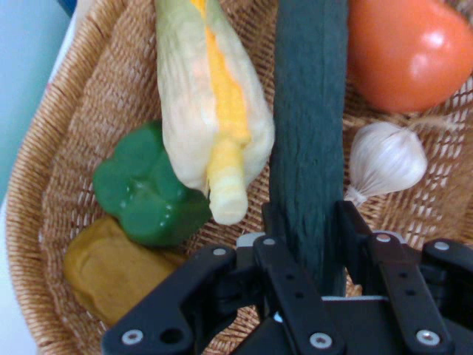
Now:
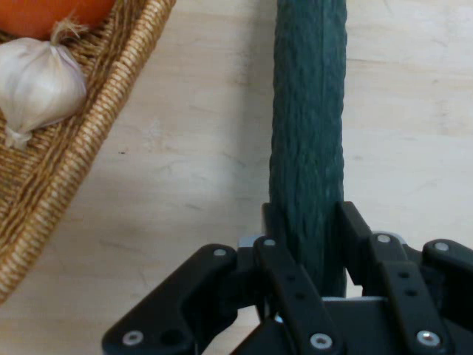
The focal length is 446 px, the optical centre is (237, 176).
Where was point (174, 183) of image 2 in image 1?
out of view
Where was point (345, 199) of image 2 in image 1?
out of view
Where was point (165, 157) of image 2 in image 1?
out of view
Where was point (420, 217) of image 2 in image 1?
out of view
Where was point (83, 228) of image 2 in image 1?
hidden
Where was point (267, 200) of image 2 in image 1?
out of view
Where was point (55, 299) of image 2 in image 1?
hidden
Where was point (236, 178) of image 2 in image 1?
out of view
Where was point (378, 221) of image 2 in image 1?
out of view
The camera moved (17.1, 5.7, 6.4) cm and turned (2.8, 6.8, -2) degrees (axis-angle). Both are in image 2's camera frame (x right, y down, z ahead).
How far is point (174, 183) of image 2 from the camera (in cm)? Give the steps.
Same point in image 1: out of view, so can't triangulate
Estimated depth ≈ 26.6 cm
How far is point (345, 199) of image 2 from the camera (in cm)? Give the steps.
Same point in image 1: out of view, so can't triangulate
Estimated depth ≈ 27.1 cm
